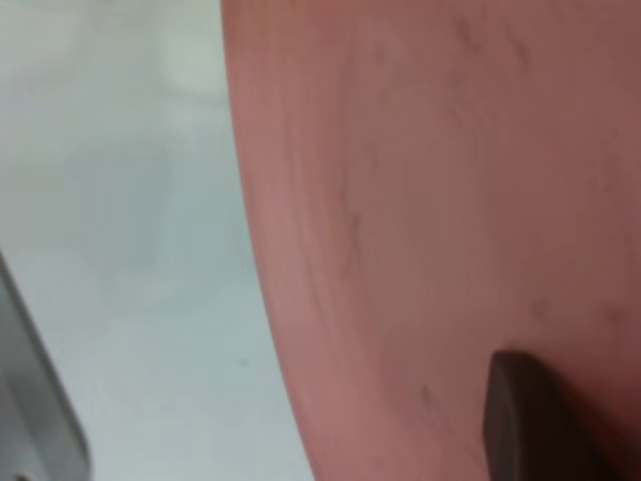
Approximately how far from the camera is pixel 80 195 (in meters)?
0.337

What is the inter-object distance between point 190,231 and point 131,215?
3.5 cm

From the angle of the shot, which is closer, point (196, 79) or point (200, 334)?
point (200, 334)

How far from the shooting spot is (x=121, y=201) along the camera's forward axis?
0.334 meters

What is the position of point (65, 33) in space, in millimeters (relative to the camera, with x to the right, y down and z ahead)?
(-146, -124, 360)

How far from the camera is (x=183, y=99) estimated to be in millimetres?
343

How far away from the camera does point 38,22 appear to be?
1.195 feet

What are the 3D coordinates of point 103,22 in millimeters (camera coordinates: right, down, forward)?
(-123, -130, 359)

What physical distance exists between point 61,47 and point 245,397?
22.9 cm

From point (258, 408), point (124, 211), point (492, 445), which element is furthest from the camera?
point (124, 211)

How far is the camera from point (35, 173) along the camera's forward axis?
34.3 cm

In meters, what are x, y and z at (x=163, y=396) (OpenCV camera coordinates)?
(-0.076, 0.076, 0.309)

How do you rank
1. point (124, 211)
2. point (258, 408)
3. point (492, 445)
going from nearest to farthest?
point (492, 445), point (258, 408), point (124, 211)

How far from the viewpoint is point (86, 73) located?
1.159ft

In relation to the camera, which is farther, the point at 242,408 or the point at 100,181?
the point at 100,181

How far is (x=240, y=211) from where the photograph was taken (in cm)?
32.5

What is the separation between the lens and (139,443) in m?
0.306

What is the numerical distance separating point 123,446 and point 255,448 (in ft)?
0.219

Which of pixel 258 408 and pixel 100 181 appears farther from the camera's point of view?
pixel 100 181

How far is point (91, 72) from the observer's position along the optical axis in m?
0.353

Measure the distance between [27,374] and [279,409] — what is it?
0.134 meters

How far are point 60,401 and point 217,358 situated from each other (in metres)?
0.084

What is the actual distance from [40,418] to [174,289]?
0.093m
